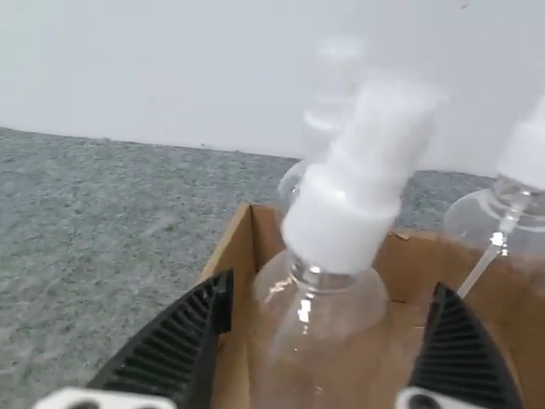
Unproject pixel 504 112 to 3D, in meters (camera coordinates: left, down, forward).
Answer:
(-0.194, -0.080, 0.333)

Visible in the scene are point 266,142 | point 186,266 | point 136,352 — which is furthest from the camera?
point 266,142

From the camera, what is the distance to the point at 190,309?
104 mm

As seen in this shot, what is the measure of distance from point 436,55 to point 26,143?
1.228 feet

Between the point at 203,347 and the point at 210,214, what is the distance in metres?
0.212

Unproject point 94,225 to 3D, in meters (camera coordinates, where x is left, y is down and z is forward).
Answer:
(0.135, 0.015, 0.282)

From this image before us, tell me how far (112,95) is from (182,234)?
6.83 inches

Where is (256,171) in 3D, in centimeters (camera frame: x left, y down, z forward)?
(2.1, -3.0, 34.4)

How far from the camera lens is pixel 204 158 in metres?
0.355

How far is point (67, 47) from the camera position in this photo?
1.107 ft

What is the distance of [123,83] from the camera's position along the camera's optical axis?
1.160 ft

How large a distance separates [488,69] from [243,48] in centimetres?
19.8

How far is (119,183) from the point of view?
326mm

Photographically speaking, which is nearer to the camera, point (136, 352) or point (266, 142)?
point (136, 352)

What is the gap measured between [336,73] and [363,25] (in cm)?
4.1

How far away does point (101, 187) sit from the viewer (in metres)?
0.320

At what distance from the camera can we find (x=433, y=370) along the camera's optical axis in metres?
0.083

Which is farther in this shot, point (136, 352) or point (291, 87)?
point (291, 87)

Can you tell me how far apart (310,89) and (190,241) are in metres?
0.167

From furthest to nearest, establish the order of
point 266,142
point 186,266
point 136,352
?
point 266,142 > point 186,266 > point 136,352

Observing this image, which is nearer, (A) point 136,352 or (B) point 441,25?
(A) point 136,352

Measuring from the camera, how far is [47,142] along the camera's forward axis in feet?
1.206

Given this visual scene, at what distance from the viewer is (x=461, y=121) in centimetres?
34.2
